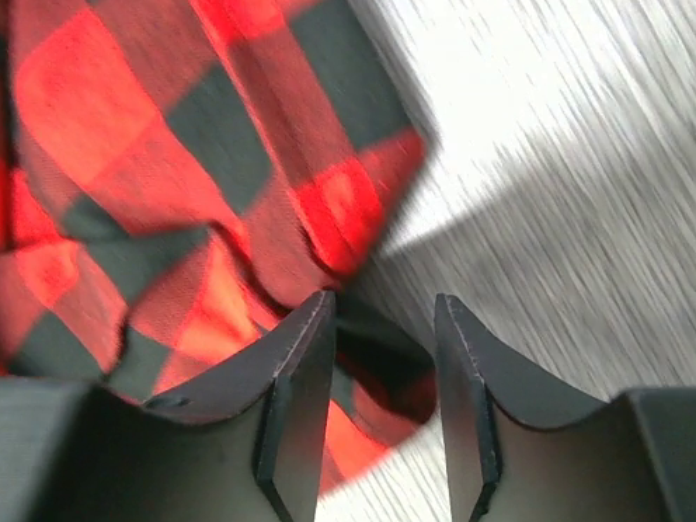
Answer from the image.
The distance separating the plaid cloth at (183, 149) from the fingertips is 79 millimetres.
